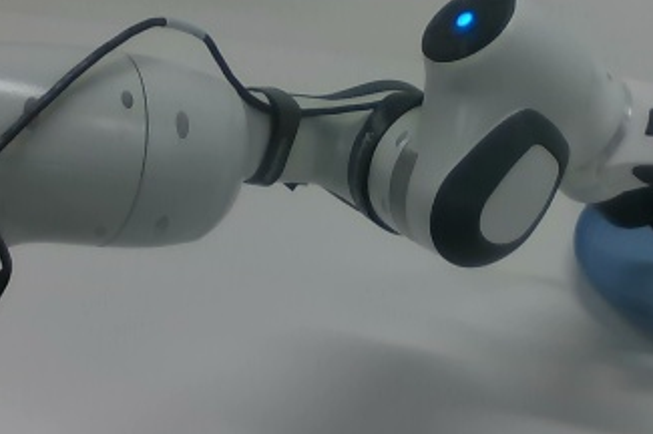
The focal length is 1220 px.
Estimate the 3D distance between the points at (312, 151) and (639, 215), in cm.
24.7
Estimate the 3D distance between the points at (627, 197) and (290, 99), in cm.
25.4
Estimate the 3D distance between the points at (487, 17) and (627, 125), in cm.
13.9
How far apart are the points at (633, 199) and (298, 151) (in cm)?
24.6
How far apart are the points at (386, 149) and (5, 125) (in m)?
0.29
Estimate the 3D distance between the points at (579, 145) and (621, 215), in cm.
9.8
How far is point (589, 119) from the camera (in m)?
0.82
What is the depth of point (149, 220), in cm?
64.6
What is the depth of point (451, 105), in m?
0.78
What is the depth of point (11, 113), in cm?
60.3
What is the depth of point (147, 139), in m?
0.64
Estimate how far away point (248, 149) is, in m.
0.69
